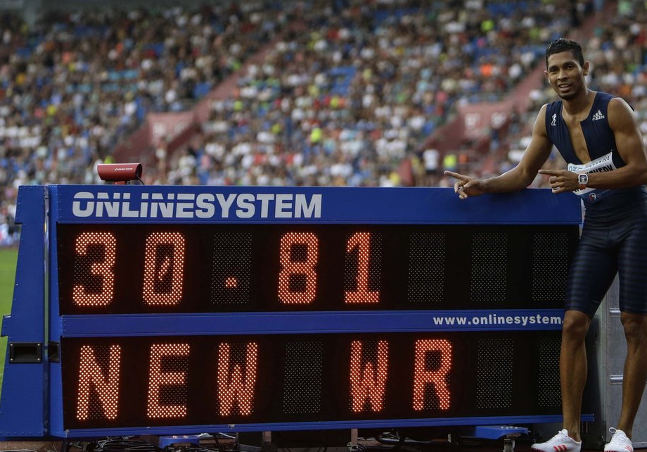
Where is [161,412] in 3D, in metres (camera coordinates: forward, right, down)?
(11.43, -0.84, 0.97)

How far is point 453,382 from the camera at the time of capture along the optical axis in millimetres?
12252

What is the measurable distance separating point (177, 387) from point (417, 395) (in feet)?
4.73

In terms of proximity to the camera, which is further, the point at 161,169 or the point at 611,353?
the point at 161,169

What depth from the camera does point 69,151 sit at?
7506 cm

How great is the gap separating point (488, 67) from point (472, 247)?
55472 millimetres

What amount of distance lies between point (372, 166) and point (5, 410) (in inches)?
2054

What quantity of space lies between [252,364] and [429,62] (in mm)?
59359

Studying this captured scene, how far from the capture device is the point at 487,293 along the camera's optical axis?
1238cm

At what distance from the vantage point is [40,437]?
1138 cm

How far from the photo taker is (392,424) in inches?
473

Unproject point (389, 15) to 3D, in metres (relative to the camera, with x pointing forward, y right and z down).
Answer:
(78.17, 2.37, -7.48)

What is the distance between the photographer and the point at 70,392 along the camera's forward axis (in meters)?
11.2

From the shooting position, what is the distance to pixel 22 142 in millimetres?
77628

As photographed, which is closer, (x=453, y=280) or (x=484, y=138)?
(x=453, y=280)

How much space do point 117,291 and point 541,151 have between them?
2740mm

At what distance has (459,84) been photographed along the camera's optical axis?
221ft

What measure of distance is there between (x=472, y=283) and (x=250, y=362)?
1457mm

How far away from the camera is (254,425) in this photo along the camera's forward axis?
1164 centimetres

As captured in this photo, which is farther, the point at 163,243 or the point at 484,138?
the point at 484,138

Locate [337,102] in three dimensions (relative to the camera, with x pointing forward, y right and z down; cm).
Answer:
(7011, 46, -395)
